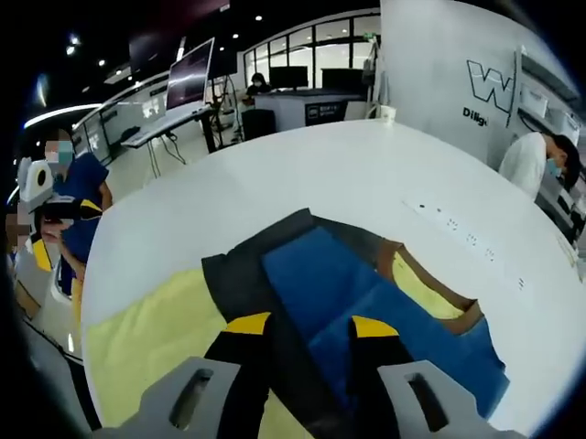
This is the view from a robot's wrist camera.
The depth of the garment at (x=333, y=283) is 17.5cm.
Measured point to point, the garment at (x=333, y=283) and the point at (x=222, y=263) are 12.1cm apart.
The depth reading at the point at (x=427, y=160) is 44.6cm.
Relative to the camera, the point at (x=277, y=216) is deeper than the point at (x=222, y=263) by 7.8cm.
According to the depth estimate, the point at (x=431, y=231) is 24.0cm from the camera.
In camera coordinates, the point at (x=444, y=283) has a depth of 17.6cm.
